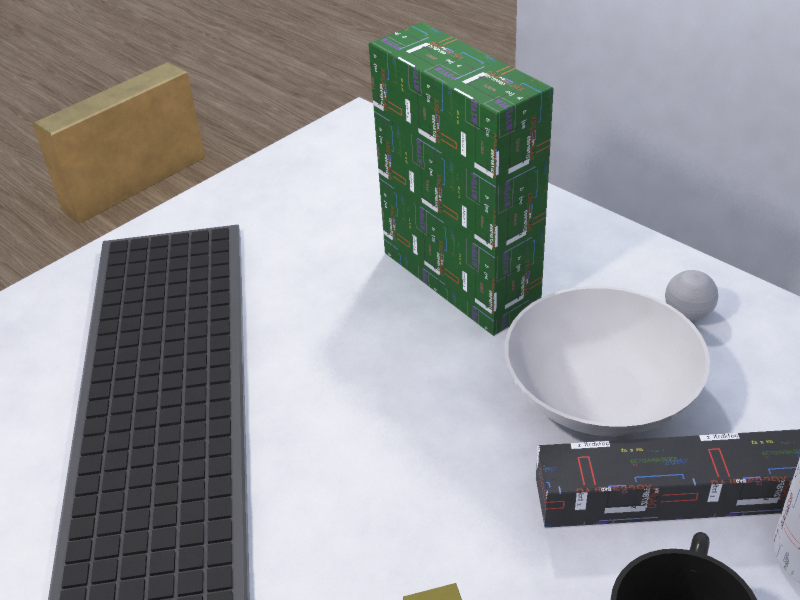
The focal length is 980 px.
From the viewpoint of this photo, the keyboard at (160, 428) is 74.1 centimeters away.
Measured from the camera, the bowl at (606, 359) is 79.0 centimeters away.
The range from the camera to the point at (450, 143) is 74.8 centimeters.
